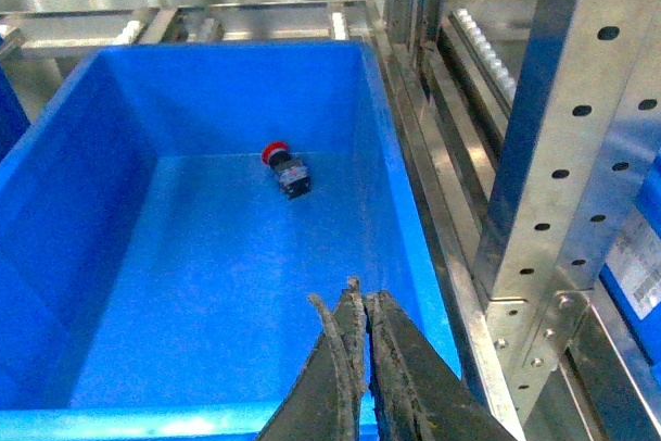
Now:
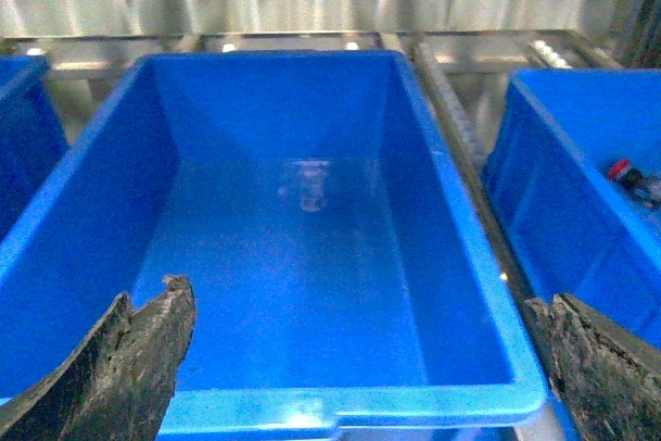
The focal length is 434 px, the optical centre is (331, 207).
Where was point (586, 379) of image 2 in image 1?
on the gripper
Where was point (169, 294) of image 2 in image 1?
on the gripper
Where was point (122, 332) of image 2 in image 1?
on the gripper
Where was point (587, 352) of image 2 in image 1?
on the gripper
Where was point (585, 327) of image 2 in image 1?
on the gripper
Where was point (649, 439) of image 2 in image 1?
on the gripper
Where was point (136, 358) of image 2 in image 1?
on the gripper
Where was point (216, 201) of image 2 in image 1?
[198, 191]
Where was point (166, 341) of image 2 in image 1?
on the gripper
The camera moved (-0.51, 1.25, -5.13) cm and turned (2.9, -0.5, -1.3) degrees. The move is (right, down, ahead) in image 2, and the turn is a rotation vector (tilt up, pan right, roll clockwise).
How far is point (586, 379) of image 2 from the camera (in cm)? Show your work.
Match in image 1: it moves with the camera, so can't triangulate
Depth by eye ≈ 8.4 cm
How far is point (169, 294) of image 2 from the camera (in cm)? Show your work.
Match in image 1: it moves with the camera, so can't triangulate
Depth by eye ≈ 9.3 cm
